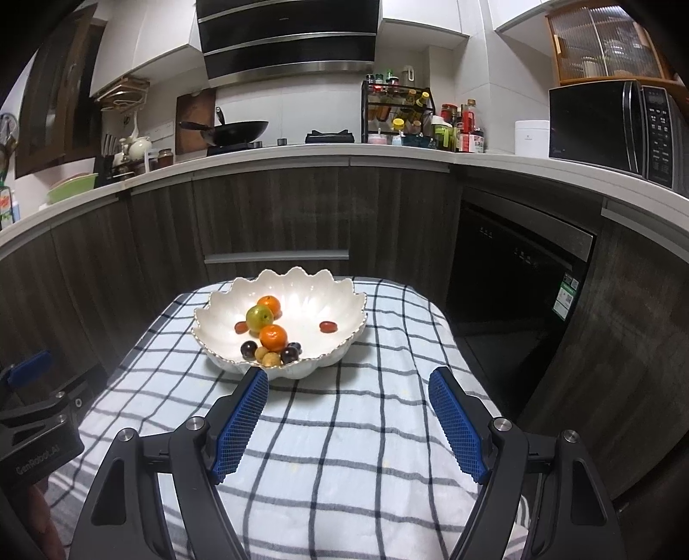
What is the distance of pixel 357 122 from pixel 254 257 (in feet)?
2.944

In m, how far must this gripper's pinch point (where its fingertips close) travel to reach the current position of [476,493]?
0.202

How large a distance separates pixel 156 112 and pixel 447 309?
1960 millimetres

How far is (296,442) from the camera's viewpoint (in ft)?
0.873

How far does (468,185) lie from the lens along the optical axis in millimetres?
769

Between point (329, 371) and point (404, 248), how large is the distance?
2.282 ft

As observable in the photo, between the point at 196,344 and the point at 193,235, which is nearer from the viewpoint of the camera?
the point at 196,344

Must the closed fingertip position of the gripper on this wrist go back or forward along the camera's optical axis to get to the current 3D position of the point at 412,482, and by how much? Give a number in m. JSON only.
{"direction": "forward", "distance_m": 0.084}

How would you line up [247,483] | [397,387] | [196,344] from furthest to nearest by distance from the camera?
1. [196,344]
2. [397,387]
3. [247,483]

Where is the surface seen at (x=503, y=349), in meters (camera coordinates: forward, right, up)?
(0.630, 0.425, -0.143)

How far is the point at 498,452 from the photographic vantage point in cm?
6.0

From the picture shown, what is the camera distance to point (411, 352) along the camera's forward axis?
0.398 metres

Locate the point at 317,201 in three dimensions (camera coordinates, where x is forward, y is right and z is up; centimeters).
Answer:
(87.0, -10.6, 32.9)

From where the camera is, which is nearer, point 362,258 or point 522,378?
point 522,378

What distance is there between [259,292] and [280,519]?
0.408 meters

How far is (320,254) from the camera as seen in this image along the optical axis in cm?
96.4

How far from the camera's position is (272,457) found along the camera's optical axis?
0.245 meters

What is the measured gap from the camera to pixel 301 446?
26.1cm

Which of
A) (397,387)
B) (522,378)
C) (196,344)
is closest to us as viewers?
(397,387)

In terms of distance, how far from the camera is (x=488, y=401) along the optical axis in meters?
0.299

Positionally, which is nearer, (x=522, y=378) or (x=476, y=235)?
(x=522, y=378)

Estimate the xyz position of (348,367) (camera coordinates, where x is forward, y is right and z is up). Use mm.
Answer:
(379, 0, -102)

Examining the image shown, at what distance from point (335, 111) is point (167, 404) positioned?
1.428 m

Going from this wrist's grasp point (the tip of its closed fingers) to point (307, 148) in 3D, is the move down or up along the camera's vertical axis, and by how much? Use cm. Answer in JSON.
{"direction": "up", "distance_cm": 51.8}

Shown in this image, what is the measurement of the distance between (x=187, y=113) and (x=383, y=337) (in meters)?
1.609

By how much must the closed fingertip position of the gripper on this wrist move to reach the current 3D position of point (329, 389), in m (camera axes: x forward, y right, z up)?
(0.213, -0.026, -0.087)

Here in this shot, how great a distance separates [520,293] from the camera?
542 millimetres
